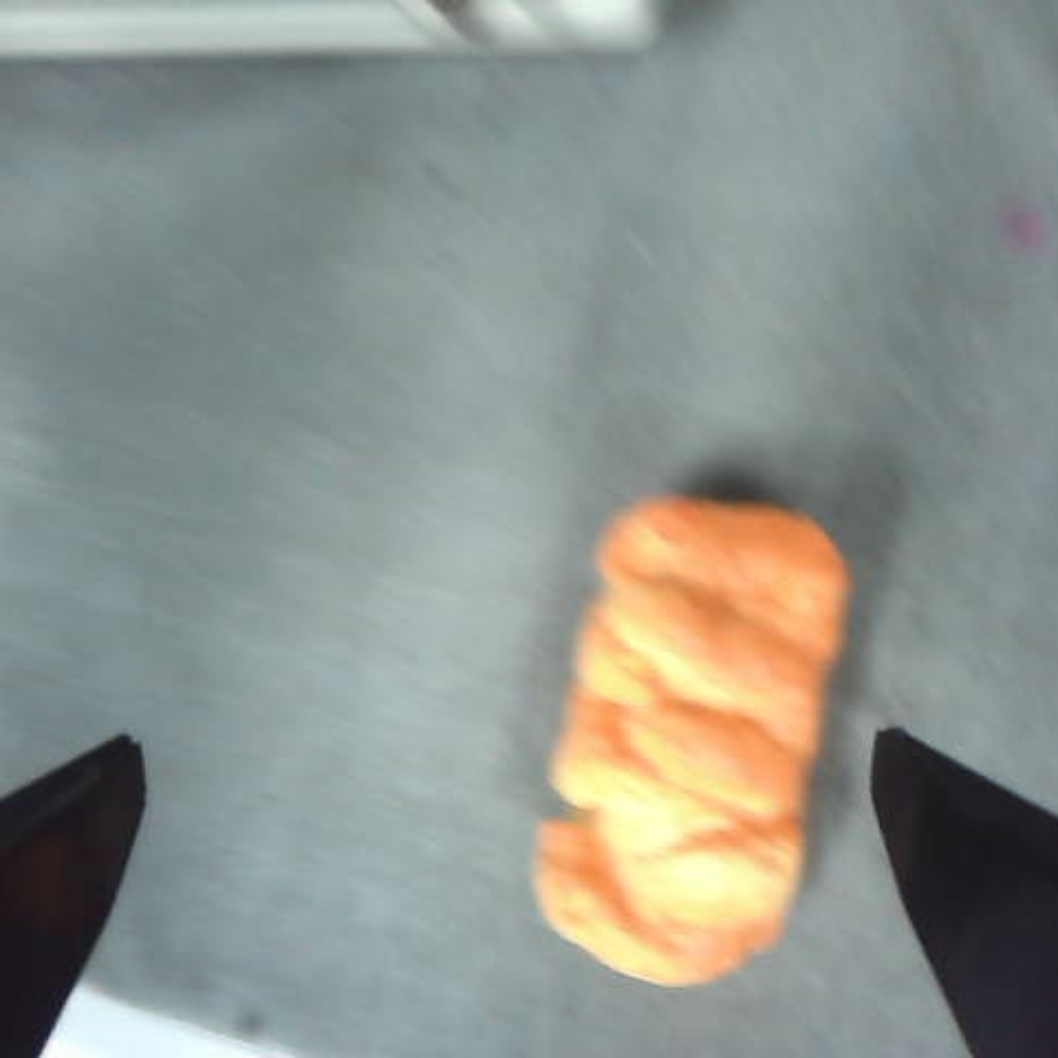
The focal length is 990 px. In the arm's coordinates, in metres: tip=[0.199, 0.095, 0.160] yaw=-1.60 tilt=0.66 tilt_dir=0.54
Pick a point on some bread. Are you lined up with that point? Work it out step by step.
Bread: at (693, 739)
Going straight down, the gripper lands at: (687, 738)
Gap right in the image: about 0.001 m
Gap up in the image: about 0.000 m
Image right, in the arm's axes = (cos(yaw), sin(yaw)) = (cos(-1.60), sin(-1.60)) = (-0.029, -1.000)
Image up, in the arm's axes = (-sin(yaw), cos(yaw)) = (1.000, -0.029)
Move = gap right * image right + gap up * image up = 0.001 * (-0.029, -1.000) + 0.000 * (1.000, -0.029) = (0.000, -0.001) m
Target = tip + move = (0.199, 0.095) + (0.000, -0.001) = (0.199, 0.094) m
Length of the move = sqrt(0.000^2 + (-0.001)^2) = 0.001 m
Lined up (within 0.02 m)? 0.001 < 0.02, so yes
